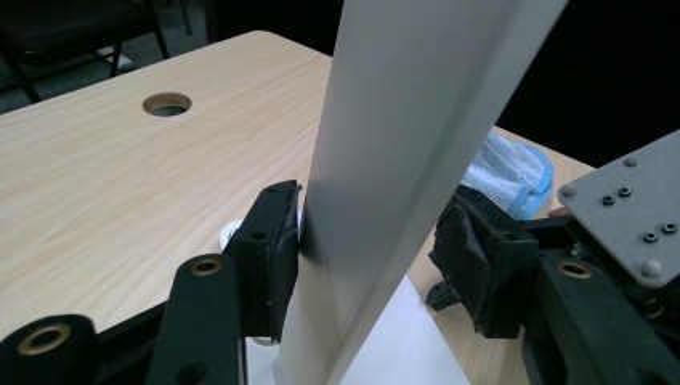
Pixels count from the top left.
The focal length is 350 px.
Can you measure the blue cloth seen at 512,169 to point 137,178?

~13 inches

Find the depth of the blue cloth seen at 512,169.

~13 inches

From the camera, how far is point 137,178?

~12 inches

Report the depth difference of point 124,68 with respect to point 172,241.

~47 inches

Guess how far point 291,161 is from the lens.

~13 inches

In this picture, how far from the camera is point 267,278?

~3 inches

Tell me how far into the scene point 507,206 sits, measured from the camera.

~12 inches

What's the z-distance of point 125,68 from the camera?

~57 inches

